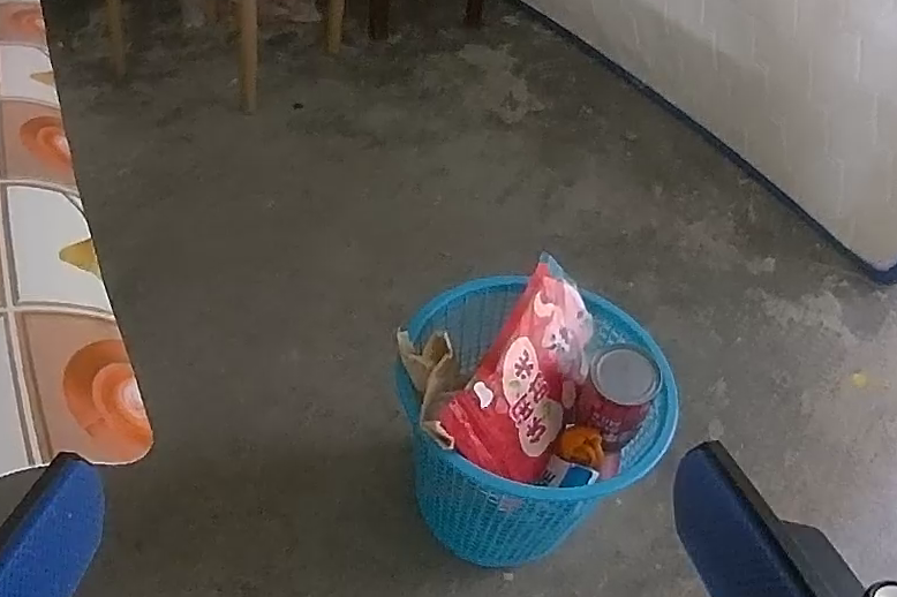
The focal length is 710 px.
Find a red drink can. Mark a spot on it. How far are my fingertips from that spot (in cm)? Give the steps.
Where the fingertips would meet: pixel (389, 456), depth ≈ 12.9 cm
Red drink can: pixel (618, 393), depth ≈ 56.9 cm
Ahead = object depth − fingertip depth = 56.9 − 12.9 = 44.0 cm
Right of the fingertips ≈ 19.7 cm
Down from the fingertips ≈ 7.5 cm
Distance = √(ahead² + right² + down²) = √(44.0² + 19.7² + 7.5²) = 48.8 cm
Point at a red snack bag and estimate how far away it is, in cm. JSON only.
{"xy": [503, 424], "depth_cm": 55.7}
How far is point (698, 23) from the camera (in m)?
1.336
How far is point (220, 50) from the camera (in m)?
1.538
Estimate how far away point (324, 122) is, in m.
1.319
